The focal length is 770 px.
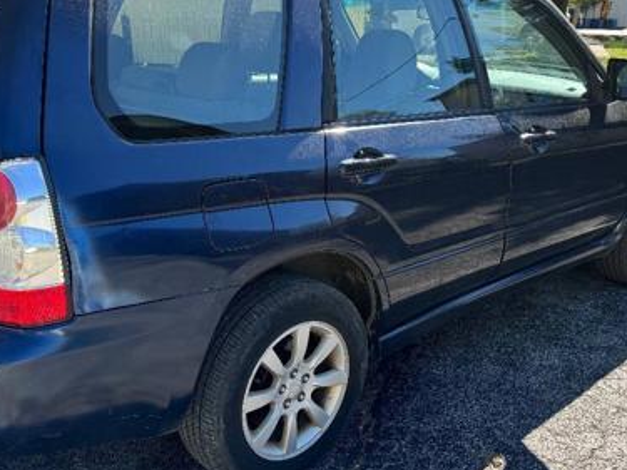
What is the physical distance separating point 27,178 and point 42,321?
0.37 metres

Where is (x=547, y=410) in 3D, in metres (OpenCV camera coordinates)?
(0.98, 0.73, 3.18)

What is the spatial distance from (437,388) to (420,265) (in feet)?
2.29

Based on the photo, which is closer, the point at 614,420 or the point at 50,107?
the point at 50,107

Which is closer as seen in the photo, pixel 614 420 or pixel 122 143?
pixel 122 143

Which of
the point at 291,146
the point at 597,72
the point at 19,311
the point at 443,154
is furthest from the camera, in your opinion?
the point at 597,72

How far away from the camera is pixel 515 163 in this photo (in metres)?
3.24

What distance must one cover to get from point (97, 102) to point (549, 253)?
8.01ft

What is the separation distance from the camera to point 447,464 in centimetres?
280

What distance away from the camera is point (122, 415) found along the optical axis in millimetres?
2163

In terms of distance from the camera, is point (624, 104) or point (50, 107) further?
point (624, 104)

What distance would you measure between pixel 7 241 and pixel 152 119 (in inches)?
20.3

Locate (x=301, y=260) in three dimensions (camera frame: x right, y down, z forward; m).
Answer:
(-0.04, 0.09, 2.58)

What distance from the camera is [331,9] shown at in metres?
2.62

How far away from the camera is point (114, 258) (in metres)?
2.02

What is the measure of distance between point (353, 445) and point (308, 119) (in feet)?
4.17

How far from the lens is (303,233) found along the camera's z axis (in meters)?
2.43

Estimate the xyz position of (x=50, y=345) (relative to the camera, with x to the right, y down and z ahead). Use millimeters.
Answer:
(-676, 285, 1961)

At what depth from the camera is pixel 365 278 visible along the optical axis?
279 centimetres

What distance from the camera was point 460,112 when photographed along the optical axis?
304cm

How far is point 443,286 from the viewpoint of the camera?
3.13 meters

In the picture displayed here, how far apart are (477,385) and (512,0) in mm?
1701

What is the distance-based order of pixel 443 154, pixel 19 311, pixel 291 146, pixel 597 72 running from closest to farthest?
1. pixel 19 311
2. pixel 291 146
3. pixel 443 154
4. pixel 597 72
